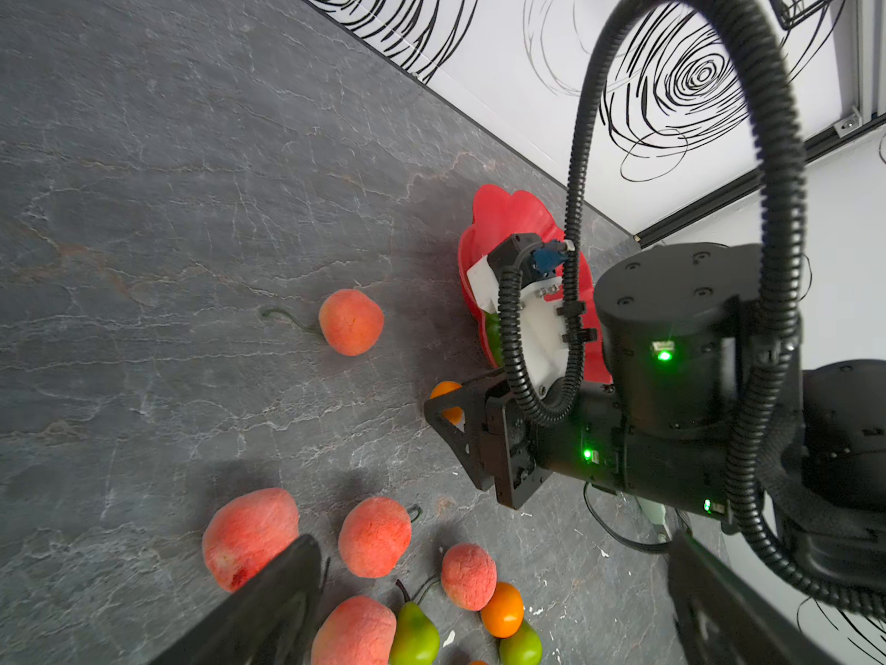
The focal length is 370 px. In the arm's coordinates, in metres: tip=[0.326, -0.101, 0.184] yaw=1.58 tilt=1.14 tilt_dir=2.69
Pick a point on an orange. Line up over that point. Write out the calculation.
Orange: pixel (501, 613)
Going straight down, the gripper lands at: (270, 552)
Error right in the picture ≈ 0.159 m
Error up in the picture ≈ -0.039 m
Picture right, in the arm's axes = (cos(yaw), sin(yaw)) = (cos(1.58), sin(1.58)) = (-0.009, 1.000)
Picture up, in the arm's axes = (-sin(yaw), cos(yaw)) = (-1.000, -0.009)
Move = error right * picture right + error up * picture up = 0.159 * (-0.009, 1.000) + (-0.039) * (-1.000, -0.009) = (0.038, 0.159) m
Target = tip + move = (0.326, -0.101) + (0.038, 0.159) = (0.364, 0.058) m
Length of the move = sqrt(0.038^2 + 0.159^2) = 0.163 m
Lined up before the move (within 0.02 m)? 0.163 >= 0.02, so no
